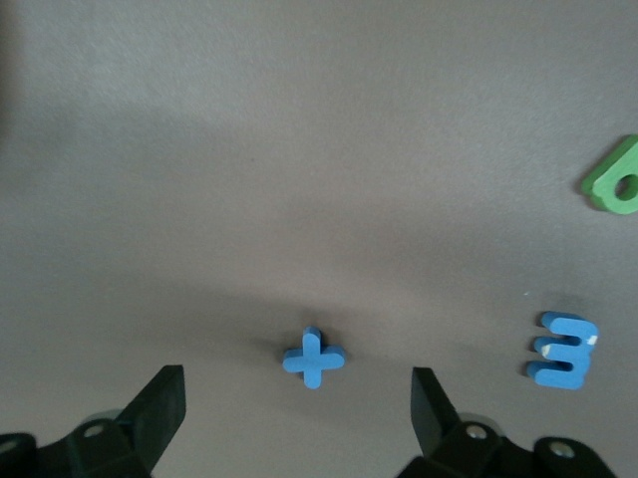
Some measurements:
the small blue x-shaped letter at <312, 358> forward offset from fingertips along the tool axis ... 0.024 m.
